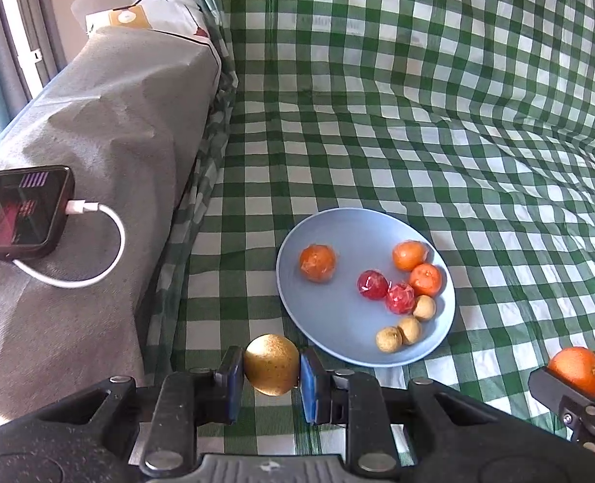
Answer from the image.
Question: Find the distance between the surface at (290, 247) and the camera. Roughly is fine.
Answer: 387 millimeters.

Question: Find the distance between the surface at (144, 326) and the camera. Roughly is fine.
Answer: 307 millimeters.

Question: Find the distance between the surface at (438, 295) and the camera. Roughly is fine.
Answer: 382 millimeters.

